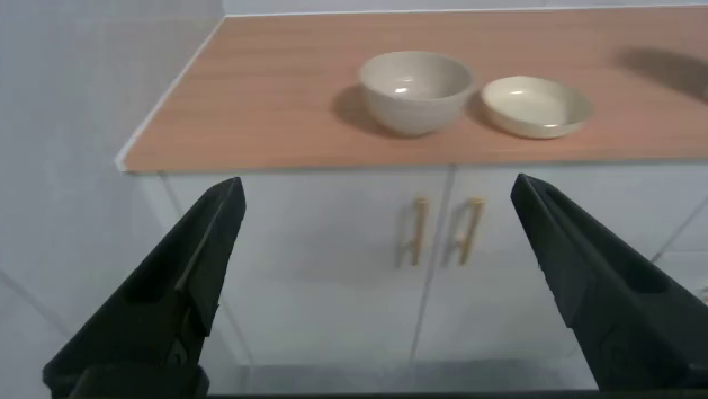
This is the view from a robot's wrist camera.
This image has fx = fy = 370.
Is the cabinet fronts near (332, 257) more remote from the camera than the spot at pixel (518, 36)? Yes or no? no
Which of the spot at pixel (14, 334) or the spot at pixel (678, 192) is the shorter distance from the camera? spot at pixel (14, 334)
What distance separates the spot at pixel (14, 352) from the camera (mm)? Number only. 278
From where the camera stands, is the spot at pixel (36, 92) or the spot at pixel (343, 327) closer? spot at pixel (36, 92)
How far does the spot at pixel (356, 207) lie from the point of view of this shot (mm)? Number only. 499
